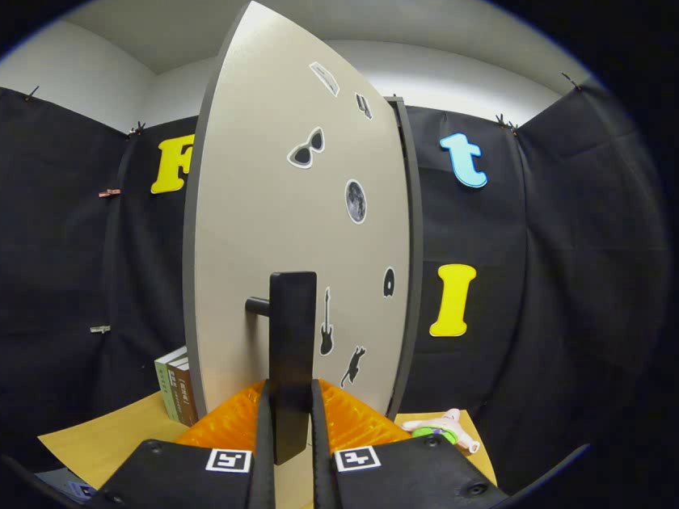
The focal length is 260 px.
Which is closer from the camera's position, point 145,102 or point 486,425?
point 486,425

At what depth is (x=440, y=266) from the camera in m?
0.97

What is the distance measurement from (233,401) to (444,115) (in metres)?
1.28

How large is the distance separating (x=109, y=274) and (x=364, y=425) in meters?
1.22

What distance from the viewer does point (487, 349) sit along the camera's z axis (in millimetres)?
968

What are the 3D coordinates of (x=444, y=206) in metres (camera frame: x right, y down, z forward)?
(0.416, -0.215, 0.964)

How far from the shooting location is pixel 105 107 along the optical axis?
800 mm

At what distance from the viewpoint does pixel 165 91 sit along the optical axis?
1053 mm

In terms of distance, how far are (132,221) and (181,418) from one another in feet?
2.96

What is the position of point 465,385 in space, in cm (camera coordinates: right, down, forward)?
(60.9, 66.0, 97.3)

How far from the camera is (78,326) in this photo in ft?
2.06

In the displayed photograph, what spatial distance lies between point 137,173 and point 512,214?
1645mm

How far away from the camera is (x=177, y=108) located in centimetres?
104.6

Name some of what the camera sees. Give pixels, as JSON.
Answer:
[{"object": "cabinet door", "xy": [287, 233]}, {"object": "wooden table", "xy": [117, 443]}]

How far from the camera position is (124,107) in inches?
36.74

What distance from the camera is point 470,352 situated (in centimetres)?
96.9
